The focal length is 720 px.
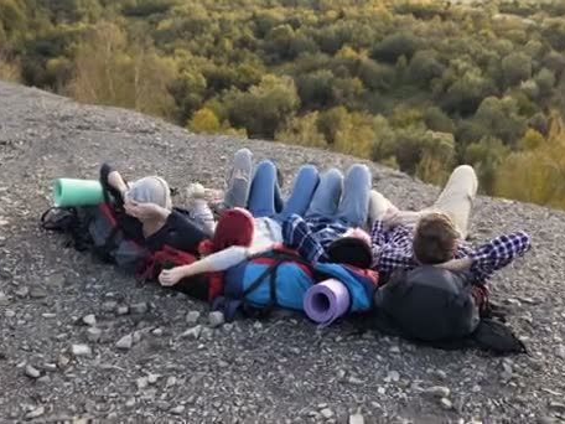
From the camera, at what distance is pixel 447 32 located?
169ft

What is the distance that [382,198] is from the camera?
5.41m

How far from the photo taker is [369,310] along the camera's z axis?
168 inches

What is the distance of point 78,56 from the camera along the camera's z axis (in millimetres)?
20244

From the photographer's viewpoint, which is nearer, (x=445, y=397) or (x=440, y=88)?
(x=445, y=397)

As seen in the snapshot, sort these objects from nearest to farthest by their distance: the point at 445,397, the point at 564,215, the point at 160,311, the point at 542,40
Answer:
the point at 445,397 → the point at 160,311 → the point at 564,215 → the point at 542,40

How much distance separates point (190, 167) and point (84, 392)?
4.39m

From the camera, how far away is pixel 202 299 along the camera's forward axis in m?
4.58

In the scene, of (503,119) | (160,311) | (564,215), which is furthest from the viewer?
(503,119)

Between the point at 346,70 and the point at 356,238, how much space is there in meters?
40.2

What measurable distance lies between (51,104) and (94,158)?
3.72 m

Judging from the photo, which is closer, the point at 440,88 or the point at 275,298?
the point at 275,298

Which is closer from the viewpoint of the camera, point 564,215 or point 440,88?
point 564,215

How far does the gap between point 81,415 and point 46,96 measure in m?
10.3

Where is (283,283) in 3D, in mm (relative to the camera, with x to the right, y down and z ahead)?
(4, 430, 4321)

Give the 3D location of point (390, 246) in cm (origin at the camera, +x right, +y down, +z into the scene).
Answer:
(68, 21, 451)

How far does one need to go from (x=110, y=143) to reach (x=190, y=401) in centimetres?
569

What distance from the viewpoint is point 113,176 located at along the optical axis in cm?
493

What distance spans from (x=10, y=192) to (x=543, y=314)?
4.64 m

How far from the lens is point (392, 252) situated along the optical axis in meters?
4.32

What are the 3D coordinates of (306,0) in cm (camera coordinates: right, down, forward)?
(206, -1802, 6103)

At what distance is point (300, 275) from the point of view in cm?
429

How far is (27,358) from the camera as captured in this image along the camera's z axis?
4018 mm
